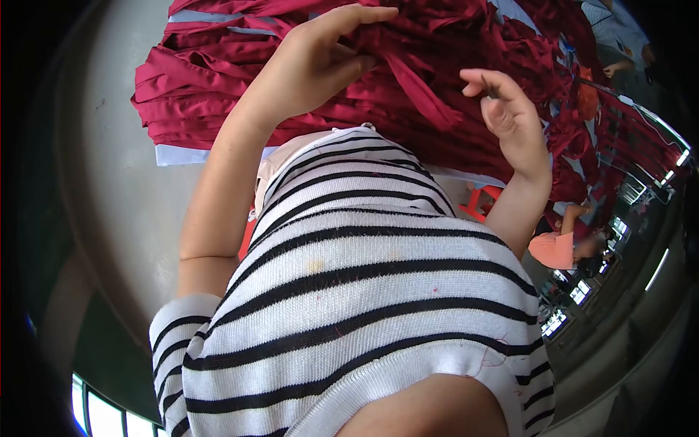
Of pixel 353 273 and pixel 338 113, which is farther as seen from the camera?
pixel 338 113

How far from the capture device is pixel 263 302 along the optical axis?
0.102 m

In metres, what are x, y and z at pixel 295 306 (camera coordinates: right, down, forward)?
(-0.031, 0.040, 0.101)

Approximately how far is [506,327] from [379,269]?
10.6 centimetres

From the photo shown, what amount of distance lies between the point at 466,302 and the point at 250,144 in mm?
191

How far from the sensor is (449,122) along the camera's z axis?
0.189m

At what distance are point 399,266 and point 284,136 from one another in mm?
341

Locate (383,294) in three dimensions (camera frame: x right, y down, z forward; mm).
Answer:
(13, 36, 110)

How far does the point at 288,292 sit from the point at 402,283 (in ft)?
0.193

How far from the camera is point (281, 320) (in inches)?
3.86

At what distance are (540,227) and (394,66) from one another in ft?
6.024

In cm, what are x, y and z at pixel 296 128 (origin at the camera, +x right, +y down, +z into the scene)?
(-10.9, -16.9, 35.6)

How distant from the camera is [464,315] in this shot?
120 mm

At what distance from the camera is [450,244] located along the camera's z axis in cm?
13.0

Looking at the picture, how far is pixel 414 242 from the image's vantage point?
126 mm

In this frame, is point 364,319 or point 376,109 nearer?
point 364,319

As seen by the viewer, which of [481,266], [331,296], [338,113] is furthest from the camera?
[338,113]

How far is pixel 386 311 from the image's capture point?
10.9 centimetres

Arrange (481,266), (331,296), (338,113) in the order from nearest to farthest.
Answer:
(331,296) < (481,266) < (338,113)

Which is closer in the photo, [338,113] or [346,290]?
[346,290]

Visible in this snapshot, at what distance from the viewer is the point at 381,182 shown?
21.2 centimetres

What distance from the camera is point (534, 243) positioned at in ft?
3.887

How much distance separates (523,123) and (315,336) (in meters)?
0.230
